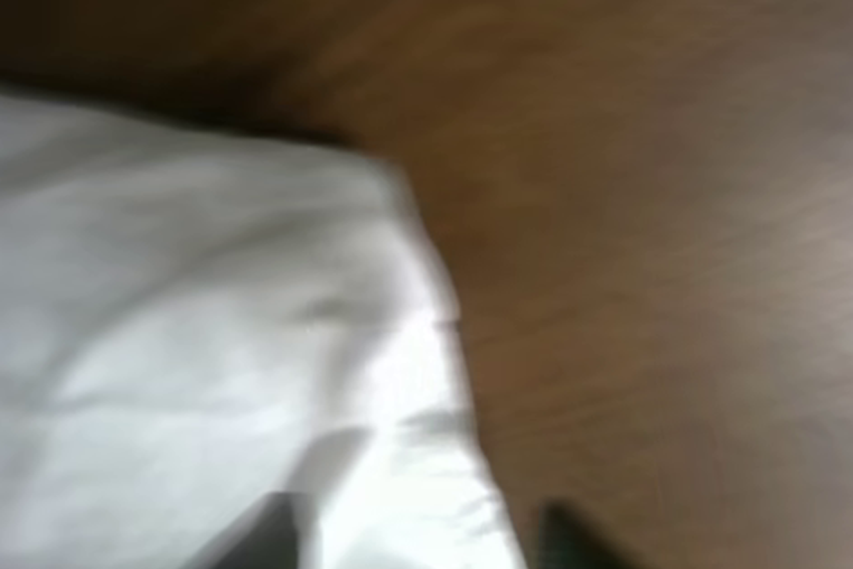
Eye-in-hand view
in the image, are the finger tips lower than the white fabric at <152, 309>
Yes.
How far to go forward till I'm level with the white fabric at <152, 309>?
About 7.8 centimeters.
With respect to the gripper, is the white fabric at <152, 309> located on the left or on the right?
That's left.
